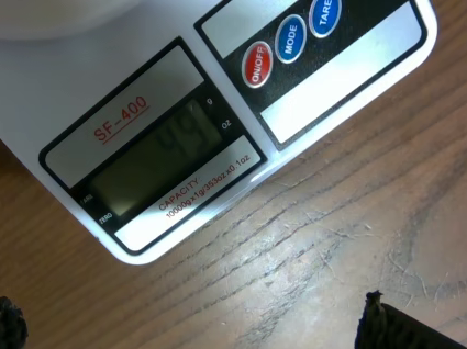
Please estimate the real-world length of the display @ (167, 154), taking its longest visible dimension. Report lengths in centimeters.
5.2 cm
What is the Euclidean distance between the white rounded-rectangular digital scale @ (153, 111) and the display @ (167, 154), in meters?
0.017 m
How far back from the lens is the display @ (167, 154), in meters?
0.136 m
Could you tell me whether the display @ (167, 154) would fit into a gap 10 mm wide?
no
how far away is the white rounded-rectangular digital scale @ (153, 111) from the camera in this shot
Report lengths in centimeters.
13.0 cm
